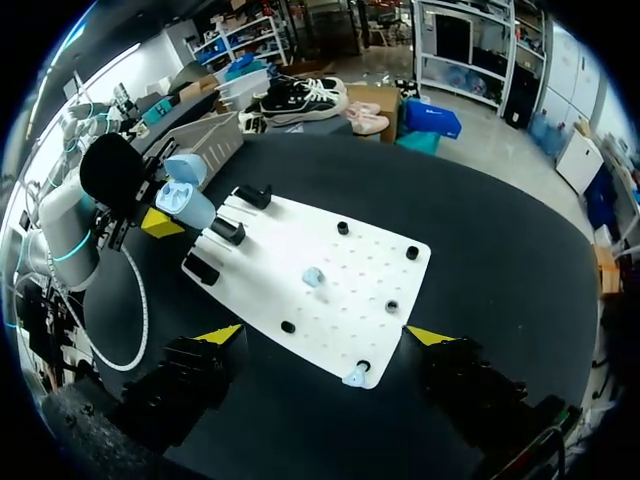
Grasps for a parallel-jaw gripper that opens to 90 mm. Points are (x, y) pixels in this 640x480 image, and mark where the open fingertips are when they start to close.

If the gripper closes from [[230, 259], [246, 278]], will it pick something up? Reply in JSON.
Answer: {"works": false, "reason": "misses"}

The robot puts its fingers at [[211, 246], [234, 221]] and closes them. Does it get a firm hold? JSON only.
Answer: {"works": false, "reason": "misses"}

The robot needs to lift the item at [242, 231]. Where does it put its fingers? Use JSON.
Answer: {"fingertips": [[221, 259], [266, 222]]}

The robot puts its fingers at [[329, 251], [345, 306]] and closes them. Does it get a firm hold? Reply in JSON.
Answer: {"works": false, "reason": "misses"}

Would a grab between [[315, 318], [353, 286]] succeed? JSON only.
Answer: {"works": false, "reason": "misses"}

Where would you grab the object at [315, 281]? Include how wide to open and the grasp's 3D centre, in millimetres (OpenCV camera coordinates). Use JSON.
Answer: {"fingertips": [[288, 293], [342, 275]], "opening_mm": 57, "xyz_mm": [-9, 33, 205]}

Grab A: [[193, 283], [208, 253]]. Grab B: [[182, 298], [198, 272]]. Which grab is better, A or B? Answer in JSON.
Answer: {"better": "A", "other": "finger_hits_object"}

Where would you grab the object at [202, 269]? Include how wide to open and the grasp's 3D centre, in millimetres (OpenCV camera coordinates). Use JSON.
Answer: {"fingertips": [[196, 285], [213, 258]], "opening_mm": 44, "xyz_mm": [-155, 27, 242]}

